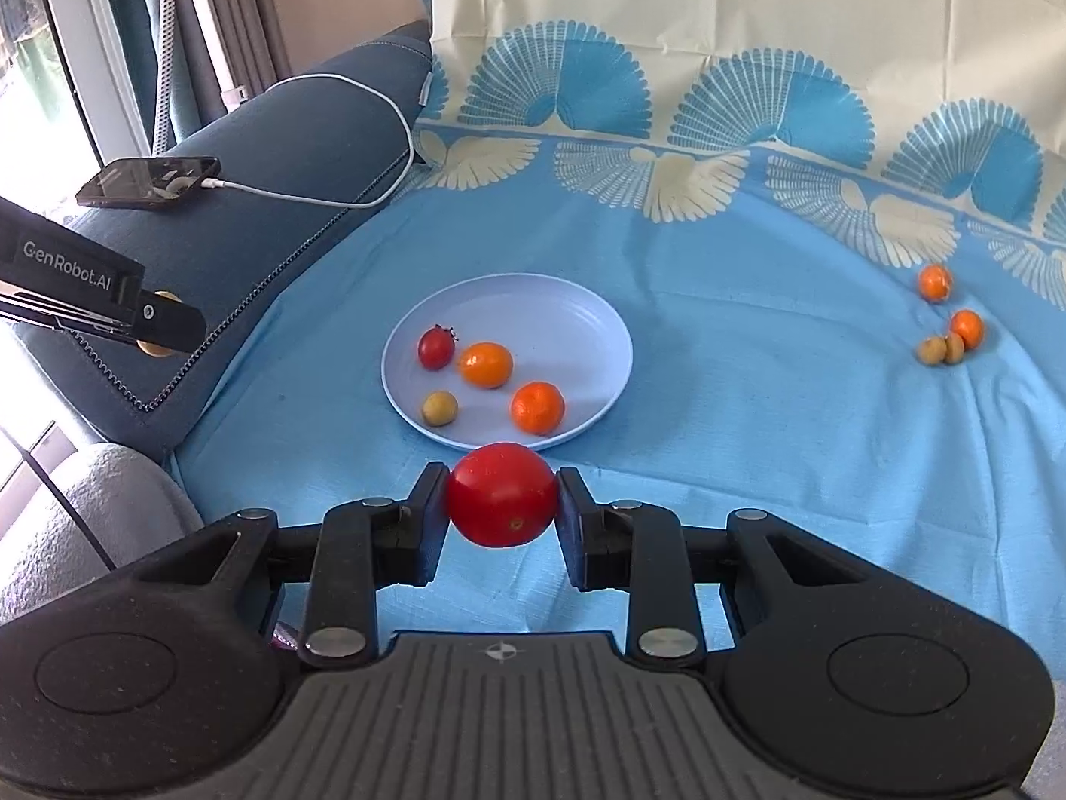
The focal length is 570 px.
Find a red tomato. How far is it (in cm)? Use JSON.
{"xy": [502, 492], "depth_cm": 12.2}
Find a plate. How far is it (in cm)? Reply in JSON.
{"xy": [561, 332], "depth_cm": 46.5}
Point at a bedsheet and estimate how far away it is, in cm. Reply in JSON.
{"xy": [733, 111], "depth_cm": 61.6}
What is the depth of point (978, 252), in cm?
48.4
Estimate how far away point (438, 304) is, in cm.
48.6
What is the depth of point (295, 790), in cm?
3.5
